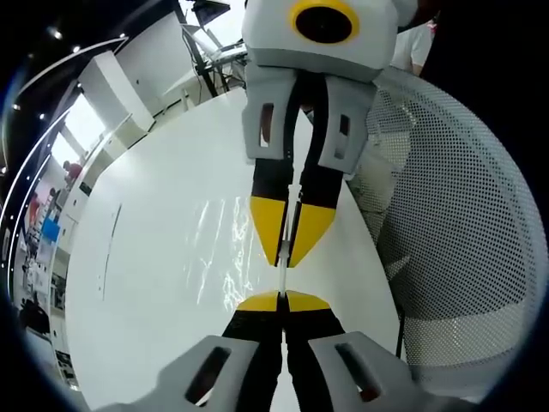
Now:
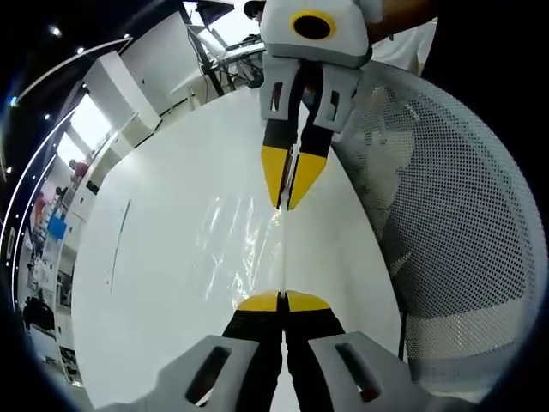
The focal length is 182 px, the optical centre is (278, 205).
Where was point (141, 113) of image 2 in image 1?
[135, 114]
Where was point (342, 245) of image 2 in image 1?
[337, 248]
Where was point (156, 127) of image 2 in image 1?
[149, 128]
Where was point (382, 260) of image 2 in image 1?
[379, 262]
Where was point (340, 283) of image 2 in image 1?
[336, 287]
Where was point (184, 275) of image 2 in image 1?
[176, 279]
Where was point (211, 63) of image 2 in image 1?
[205, 64]
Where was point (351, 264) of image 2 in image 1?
[346, 267]
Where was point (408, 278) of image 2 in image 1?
[406, 281]
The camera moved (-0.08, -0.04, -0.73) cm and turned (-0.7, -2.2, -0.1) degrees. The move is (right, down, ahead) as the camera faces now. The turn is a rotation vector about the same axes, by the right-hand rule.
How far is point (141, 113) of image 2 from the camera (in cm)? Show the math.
In image 1: (135, 114)
Lens distortion: too large to triangulate
Depth by eye ≈ 260.8 cm
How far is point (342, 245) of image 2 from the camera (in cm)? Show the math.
In image 1: (337, 248)
Lens distortion: small
Corrected for the turn = (337, 248) rotated by (0.7, 2.2, 0.1) degrees = (345, 246)
Disparity in x = 345 - 342 = 3 px, too small to triangulate
Depth by eye ≈ 21.3 cm
